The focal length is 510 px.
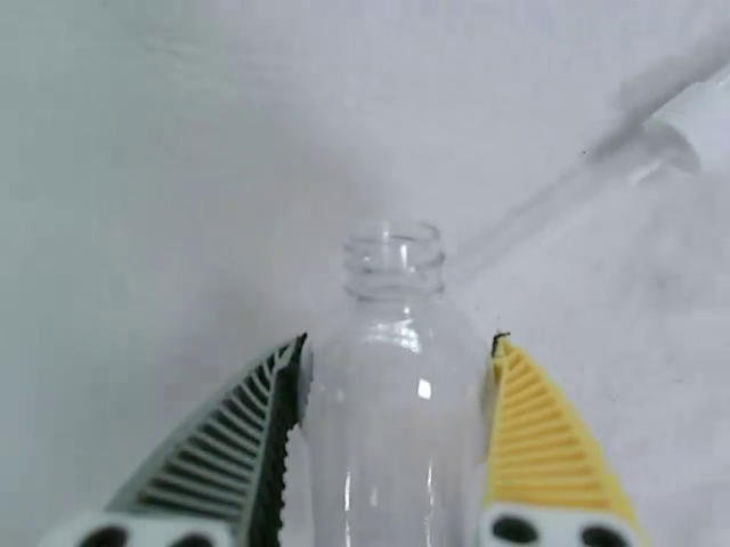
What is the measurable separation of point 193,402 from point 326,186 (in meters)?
0.109

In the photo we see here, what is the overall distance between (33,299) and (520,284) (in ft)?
0.696

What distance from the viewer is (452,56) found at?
19.0 centimetres

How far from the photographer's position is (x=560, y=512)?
0.075 metres

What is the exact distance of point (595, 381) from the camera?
0.618 feet

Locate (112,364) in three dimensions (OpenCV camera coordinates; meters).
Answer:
(-0.112, 0.039, 0.228)

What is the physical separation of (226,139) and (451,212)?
0.096 m

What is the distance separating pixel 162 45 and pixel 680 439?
0.251 meters

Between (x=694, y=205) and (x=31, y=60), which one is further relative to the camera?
(x=31, y=60)

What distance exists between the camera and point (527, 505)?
8.0 cm

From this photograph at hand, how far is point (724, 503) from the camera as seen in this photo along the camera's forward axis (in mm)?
183

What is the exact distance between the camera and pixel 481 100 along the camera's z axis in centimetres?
18.9

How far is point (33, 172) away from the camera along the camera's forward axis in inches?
9.03

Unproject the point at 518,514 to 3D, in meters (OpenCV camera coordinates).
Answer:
(0.022, 0.035, 0.075)

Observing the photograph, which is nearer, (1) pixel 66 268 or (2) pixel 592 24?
(2) pixel 592 24

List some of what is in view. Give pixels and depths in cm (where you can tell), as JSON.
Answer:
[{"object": "capless bottle", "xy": [394, 456]}, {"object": "worktop", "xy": [137, 172], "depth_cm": 21.9}]

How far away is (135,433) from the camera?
0.748 ft
